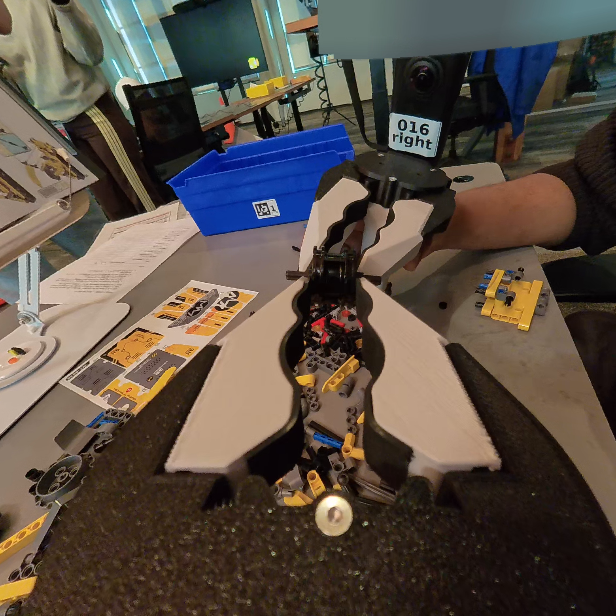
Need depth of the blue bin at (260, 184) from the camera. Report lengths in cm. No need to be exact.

52 centimetres.

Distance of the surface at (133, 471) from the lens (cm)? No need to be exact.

6 centimetres.

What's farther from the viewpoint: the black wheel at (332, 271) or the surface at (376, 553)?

The black wheel at (332, 271).

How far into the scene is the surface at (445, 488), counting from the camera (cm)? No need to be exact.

6 centimetres.

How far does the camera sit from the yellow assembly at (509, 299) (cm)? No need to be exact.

26 centimetres.

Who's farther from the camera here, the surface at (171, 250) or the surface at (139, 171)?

The surface at (139, 171).

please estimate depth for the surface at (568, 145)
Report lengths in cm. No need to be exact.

240 centimetres.

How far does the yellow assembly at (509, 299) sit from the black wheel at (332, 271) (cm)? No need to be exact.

20 centimetres.

